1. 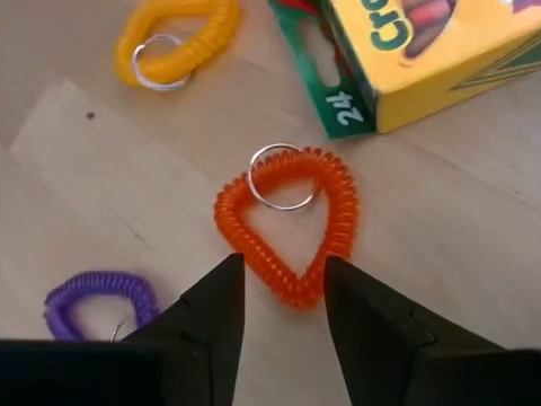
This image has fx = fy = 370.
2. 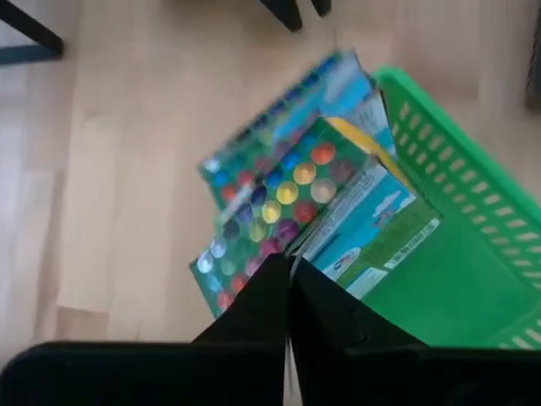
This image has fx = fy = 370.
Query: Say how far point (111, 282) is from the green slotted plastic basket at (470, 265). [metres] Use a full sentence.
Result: Between point (111, 282) and the green slotted plastic basket at (470, 265), the distance is 0.242 metres.
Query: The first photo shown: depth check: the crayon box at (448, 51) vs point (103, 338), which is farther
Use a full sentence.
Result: Comparing point (103, 338) and the crayon box at (448, 51), the more distant object is point (103, 338).
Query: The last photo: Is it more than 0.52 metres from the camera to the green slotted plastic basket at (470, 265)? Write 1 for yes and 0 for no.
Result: 0
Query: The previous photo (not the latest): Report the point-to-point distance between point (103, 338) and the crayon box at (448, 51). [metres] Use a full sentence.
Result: The vector from point (103, 338) to the crayon box at (448, 51) has a length of 0.148 metres.
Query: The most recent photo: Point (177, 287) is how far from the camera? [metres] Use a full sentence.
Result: The depth of point (177, 287) is 0.255 metres.
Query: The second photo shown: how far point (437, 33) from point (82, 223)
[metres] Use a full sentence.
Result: A straight line from point (437, 33) to point (82, 223) would be 0.282 metres long.
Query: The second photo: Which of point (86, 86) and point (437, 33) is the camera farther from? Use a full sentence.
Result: From the camera's viewpoint, the farther of point (86, 86) and point (437, 33) is point (86, 86).
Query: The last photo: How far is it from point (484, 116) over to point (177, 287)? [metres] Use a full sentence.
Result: distance from point (484, 116) to point (177, 287) is roughly 0.223 metres
